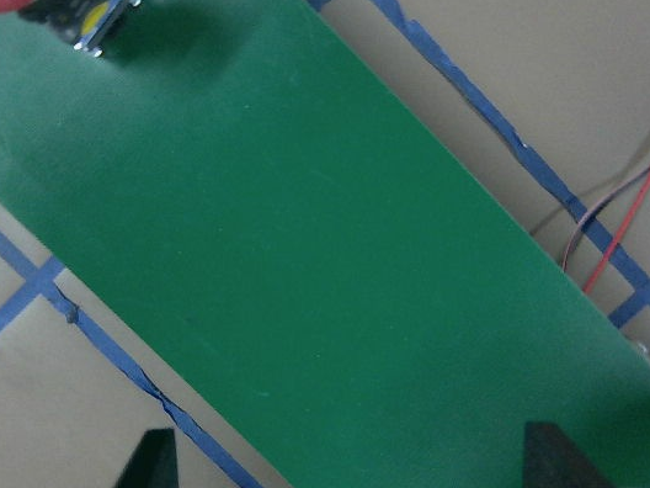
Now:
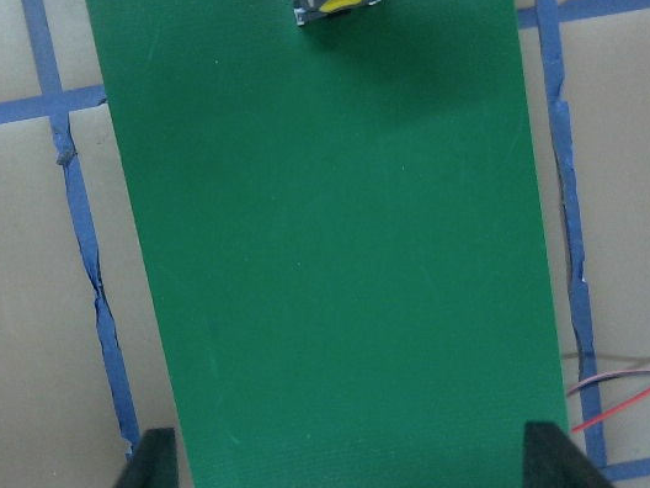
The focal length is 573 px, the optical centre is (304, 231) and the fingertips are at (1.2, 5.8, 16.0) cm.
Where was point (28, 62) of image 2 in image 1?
[1, 264]
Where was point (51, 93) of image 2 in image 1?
[31, 275]
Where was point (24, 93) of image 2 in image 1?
[12, 288]
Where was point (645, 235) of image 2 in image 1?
[551, 81]
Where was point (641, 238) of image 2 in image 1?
[550, 84]
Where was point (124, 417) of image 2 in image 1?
[243, 481]
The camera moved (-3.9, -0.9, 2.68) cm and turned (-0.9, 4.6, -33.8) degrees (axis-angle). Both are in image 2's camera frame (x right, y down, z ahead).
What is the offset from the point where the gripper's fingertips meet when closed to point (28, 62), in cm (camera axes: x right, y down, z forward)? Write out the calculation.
In image 1: (1, 264)
Lens distortion: small
With the camera's turn undone = (1, 264) rotated by (0.9, -4.6, 33.8) degrees = (-21, 61)
Shift in x = -21 − 28 = -49 px
Pixels from centre = -21 − 304 = -325 px
Depth = (focal length × move right − pixels from centre × move ahead) ÷ shift = (573 × (-3.9) − (-325) × 2.68) ÷ (-49) = (-2234.7 − (-871)) ÷ (-49) = -1363.7 ÷ (-49) = 27.8 cm
Right of the camera = (x − centre x) × depth ÷ focal length = (28 − 304) × 27.8 ÷ 573 = -13.4 cm
Down from the camera = (y − centre y) × depth ÷ focal length = (62 − 231) × 27.8 ÷ 573 = -8.2 cm
From the fingertips = (right, down, depth) − fingertips = (-13.4, -8.2, 27.8) − (1.2, 5.8, 16.0) = (-14.6, -14.0, 11.8) cm
Between the fingers? no
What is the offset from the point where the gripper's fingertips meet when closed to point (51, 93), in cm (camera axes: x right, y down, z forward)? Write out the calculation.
In image 1: (31, 275)
Lens distortion: small
With the camera's turn undone = (31, 275) rotated by (0.9, -4.6, 33.8) degrees = (0, 88)
Shift in x = 0 − 51 = -51 px
Pixels from centre = 0 − 304 = -304 px
Depth = (focal length × move right − pixels from centre × move ahead) ÷ shift = (573 × (-3.9) − (-304) × 2.68) ÷ (-51) = (-2234.7 − (-814.72)) ÷ (-51) = -1419.98 ÷ (-51) = 27.8 cm
Right of the camera = (x − centre x) × depth ÷ focal length = (51 − 304) × 27.8 ÷ 573 = -12.3 cm
Down from the camera = (y − centre y) × depth ÷ focal length = (93 − 231) × 27.8 ÷ 573 = -6.7 cm
From the fingertips = (right, down, depth) − fingertips = (-12.3, -6.7, 27.8) − (1.2, 5.8, 16.0) = (-13.5, -12.5, 11.8) cm
Between the fingers? no
